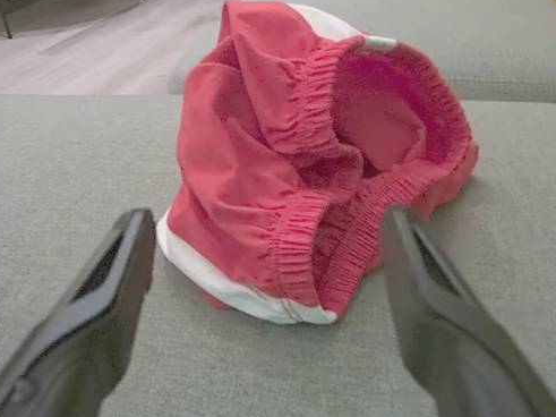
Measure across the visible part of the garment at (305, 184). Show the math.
Real span ≈ 13.5 cm
Edges: (254, 315), (365, 35)
Apparent span = √((365 − 254)² + (315 − 35)²) = 301 px
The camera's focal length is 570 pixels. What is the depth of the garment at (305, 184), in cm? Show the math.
Distance = focal length × real span ÷ apparent span = 570 × 13.5 ÷ 301 = 25.6 cm
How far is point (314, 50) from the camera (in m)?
0.27
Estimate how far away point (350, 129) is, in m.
0.28
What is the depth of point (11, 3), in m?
2.74
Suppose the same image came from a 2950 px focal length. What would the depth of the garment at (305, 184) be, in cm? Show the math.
Distance = focal length × real span ÷ apparent span = 2950 × 13.5 ÷ 301 = 132.3 cm
